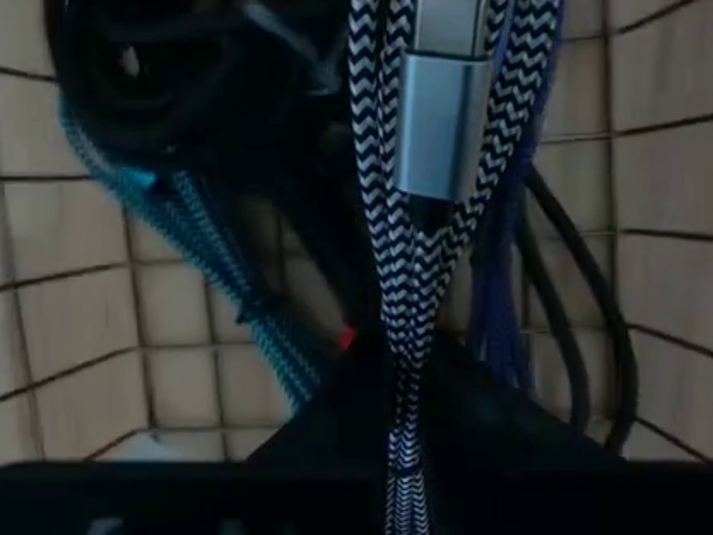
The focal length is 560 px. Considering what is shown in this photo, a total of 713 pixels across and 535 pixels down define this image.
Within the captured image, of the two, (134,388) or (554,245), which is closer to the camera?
(554,245)

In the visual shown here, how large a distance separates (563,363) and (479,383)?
0.314 feet

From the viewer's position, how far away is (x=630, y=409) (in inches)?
6.54

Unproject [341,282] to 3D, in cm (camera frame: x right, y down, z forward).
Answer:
(-0.4, 0.4, 15.8)

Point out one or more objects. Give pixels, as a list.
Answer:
- black-and-white braided USB-C cable (406, 276)

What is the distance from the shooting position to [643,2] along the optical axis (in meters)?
0.152

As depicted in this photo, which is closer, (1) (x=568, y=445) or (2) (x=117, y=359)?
(1) (x=568, y=445)

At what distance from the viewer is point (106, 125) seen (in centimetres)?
14.6

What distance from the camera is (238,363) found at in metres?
0.180

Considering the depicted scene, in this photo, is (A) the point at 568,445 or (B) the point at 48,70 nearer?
(A) the point at 568,445

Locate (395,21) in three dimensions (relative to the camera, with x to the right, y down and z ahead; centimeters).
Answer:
(0.6, -3.7, 8.3)

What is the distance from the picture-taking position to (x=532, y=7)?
0.083 metres

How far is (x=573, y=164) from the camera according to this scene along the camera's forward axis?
160mm

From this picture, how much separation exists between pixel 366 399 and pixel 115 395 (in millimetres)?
141

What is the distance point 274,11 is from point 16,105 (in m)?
0.099

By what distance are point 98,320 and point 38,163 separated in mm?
54

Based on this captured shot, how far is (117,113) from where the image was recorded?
146 millimetres

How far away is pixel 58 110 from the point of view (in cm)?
17.3
